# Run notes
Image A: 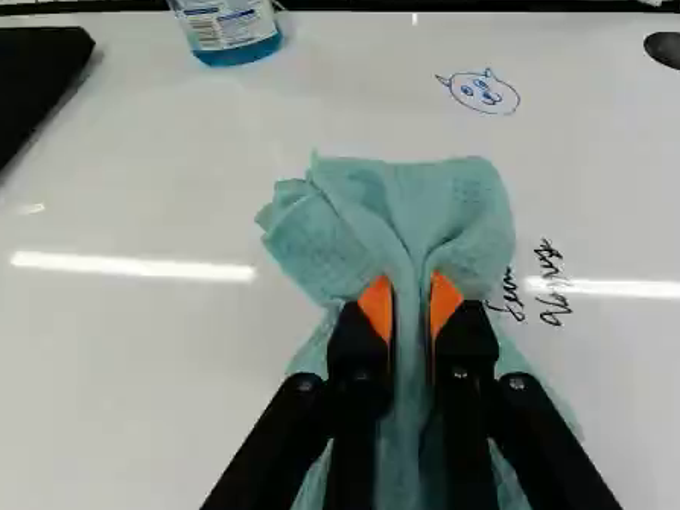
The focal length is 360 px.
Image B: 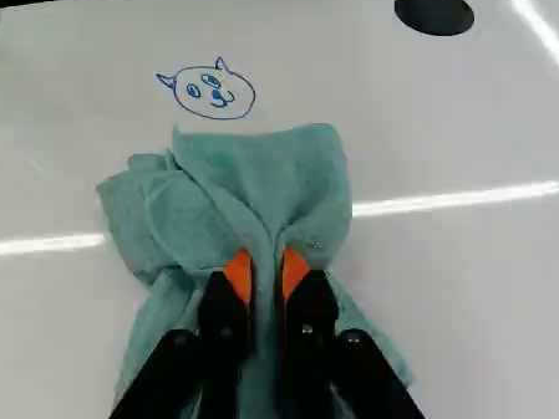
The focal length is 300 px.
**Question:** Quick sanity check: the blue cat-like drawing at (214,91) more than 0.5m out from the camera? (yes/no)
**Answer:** no

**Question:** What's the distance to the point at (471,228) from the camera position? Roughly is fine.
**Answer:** The point at (471,228) lies at roughly 0.24m from the camera.

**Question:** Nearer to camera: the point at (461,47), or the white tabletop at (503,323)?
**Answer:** The point at (461,47) and the white tabletop at (503,323) differ in depth, and the closer of them is the white tabletop at (503,323).

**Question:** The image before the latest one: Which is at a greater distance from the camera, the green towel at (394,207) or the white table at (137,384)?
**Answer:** For the green towel at (394,207) versus the white table at (137,384), the deeper object is the white table.

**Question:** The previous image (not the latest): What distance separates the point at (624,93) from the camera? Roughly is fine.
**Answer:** The point at (624,93) is at a depth of 0.35m.

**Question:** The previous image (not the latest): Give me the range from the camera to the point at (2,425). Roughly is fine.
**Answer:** The image puts the point at (2,425) at a depth of 0.29m.

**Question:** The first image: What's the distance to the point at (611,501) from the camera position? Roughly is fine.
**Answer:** The distance between the lens and the point at (611,501) is 0.08m.

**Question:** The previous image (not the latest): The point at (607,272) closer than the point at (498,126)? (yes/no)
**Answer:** yes

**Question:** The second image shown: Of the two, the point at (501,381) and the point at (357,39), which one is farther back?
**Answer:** For the point at (501,381) versus the point at (357,39), the deeper object is the point at (357,39).

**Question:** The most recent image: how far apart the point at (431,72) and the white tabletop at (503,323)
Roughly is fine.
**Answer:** The estimated distance from the white tabletop at (503,323) to the point at (431,72) is 0.24m.

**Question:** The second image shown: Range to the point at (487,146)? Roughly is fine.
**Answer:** The camera sees the point at (487,146) at a depth of 0.27m.

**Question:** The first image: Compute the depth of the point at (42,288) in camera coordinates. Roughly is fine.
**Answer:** The image puts the point at (42,288) at a depth of 0.34m.

